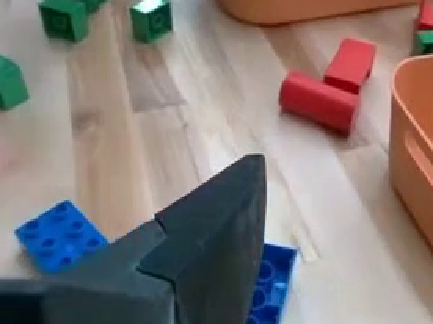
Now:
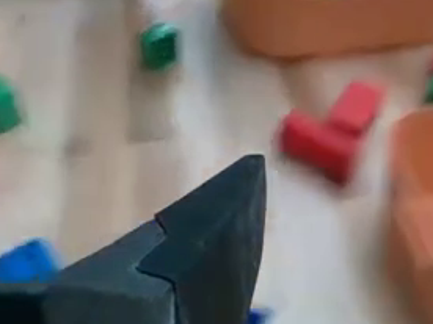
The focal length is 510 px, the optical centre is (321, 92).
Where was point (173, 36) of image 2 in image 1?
[166, 8]
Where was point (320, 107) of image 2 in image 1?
[316, 67]
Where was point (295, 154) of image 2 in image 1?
[298, 112]
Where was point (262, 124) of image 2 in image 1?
[262, 87]
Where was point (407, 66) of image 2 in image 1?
[392, 25]
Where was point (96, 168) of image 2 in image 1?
[108, 136]
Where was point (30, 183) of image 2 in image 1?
[45, 154]
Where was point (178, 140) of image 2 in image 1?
[183, 105]
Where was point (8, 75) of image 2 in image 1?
[4, 55]
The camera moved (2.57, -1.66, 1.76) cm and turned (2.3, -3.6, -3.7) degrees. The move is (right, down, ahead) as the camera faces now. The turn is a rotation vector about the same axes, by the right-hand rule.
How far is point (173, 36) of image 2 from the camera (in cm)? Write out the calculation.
Same point in image 1: (166, 8)
Lens distortion: small
With the camera's turn undone = (166, 8) rotated by (-2.3, 3.6, 3.7) degrees = (206, 22)
Disparity in x = 206 - 173 = 33 px
Pixels from centre = 206 - 321 = -115 px
Depth = (focal length * move right - pixels from centre * move ahead) / disparity = (510 * 2.57 - (-115) * 1.76) / 33 = (1310.7 - (-202.4)) / 33 = 1513.1 / 33 = 45.9 cm
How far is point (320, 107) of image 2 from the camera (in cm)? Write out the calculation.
Same point in image 1: (316, 67)
Lens distortion: small
With the camera's turn undone = (316, 67) rotated by (-2.3, 3.6, 3.7) degrees = (349, 88)
Disparity in x = 349 - 320 = 29 px
Pixels from centre = 349 - 321 = 28 px
Depth = (focal length * move right - pixels from centre * move ahead) / disparity = (510 * 2.57 - 28 * 1.76) / 29 = (1310.7 - 49.28) / 29 = 1261.42 / 29 = 43.5 cm
